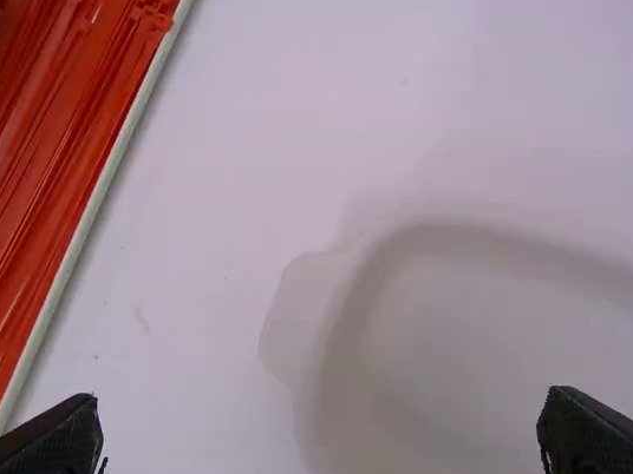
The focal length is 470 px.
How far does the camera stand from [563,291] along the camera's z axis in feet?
0.735

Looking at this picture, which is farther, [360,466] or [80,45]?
[80,45]

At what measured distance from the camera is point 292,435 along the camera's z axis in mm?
231

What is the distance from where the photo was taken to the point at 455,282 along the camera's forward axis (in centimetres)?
23.3

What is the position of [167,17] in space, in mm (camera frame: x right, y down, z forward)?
(-89, -131, 277)

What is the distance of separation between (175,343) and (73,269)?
7.7 cm

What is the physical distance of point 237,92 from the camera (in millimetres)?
274

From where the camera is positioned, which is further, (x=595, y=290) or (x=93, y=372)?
(x=93, y=372)

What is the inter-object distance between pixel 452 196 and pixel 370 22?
4.49 inches

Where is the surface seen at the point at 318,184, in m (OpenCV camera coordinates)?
(0.001, -0.029, 0.256)

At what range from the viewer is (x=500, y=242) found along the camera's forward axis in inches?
9.00

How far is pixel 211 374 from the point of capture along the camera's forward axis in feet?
0.801

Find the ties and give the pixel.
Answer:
(36,137)

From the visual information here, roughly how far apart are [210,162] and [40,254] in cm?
11.2

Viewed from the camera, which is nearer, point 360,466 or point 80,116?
point 360,466

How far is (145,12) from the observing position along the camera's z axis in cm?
28.3

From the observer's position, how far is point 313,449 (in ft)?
0.704

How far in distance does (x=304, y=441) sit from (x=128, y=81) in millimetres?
225
